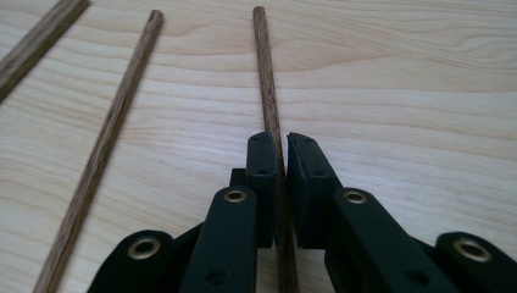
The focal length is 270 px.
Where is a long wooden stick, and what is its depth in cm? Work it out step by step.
Pixel: (29, 50)
Edges: (26, 35), (45, 52)
Span in the image = √((45 − 26)² + (52 − 35)²) = 25 px
Real span ≈ 1.5 cm
Distance = focal length × real span ÷ span in the image = 270 × 1.5 ÷ 25 = 16.2 cm
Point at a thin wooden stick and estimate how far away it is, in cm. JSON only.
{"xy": [285, 259], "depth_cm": 8.6}
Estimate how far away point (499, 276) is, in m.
0.049
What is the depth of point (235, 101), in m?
0.132
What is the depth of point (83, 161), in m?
0.120
